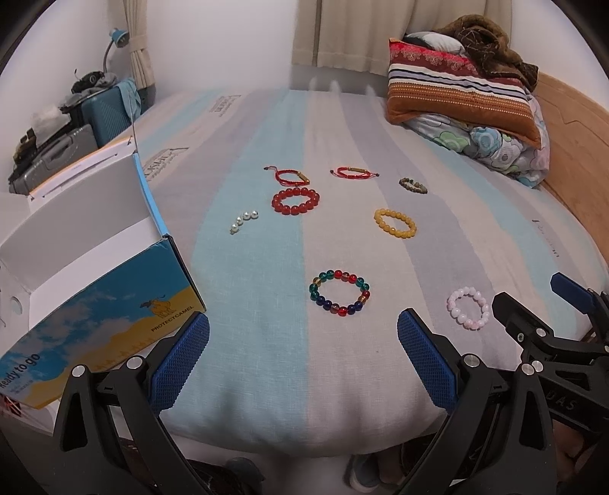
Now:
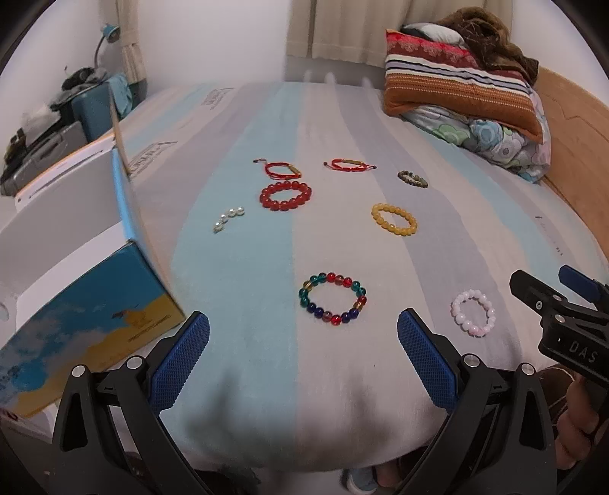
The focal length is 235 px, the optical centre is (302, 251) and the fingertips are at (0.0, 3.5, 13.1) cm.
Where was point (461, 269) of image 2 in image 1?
[458, 268]
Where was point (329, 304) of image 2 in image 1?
[337, 297]
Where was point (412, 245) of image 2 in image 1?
[411, 246]
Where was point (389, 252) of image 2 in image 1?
[390, 252]
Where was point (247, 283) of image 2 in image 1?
[262, 279]
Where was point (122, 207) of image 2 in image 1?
[154, 207]
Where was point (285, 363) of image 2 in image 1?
[298, 349]
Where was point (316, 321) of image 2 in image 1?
[325, 312]
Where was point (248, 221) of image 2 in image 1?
[261, 223]
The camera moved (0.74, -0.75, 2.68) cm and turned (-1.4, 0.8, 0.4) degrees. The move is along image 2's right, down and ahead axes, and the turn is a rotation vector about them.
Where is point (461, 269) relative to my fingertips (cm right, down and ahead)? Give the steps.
Same point in image 1: (458, 268)
Lens distortion: too large to triangulate
Depth ≈ 25.8 cm
Right of the camera ≈ 21.0 cm
Down from the camera ≈ 2.3 cm
From the fingertips = (right, down, depth) − fingertips = (21.0, 2.3, 25.8) − (0.0, 3.5, 13.1) = (21.0, -1.2, 12.7) cm
Is that point where the fingertips would close? no
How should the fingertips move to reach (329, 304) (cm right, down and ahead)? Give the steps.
Same point in image 1: (337, 297)
Lens distortion: small
With the camera's turn undone = (337, 297) rotated by (1.4, -0.8, -0.4) degrees = (334, 291)
Shift in y = 291 − 304 = -13 px
Pixels from centre = 291 − 251 = 40 px
Depth = (focal length × move down − pixels from centre × move ahead) ÷ shift = (235 × (-0.75) − 40 × 2.68) ÷ (-13) = (-176.25 − 107.2) ÷ (-13) = -283.45 ÷ (-13) = 21.8 cm
Right of the camera = (x − centre x) × depth ÷ focal length = (329 − 302) × 21.8 ÷ 235 = 2.5 cm
Down from the camera = (y − centre y) × depth ÷ focal length = (304 − 251) × 21.8 ÷ 235 = 4.9 cm
From the fingertips = (right, down, depth) − fingertips = (2.5, 4.9, 21.8) − (0.0, 3.5, 13.1) = (2.5, 1.4, 8.7) cm
Is that point where the fingertips would close? no
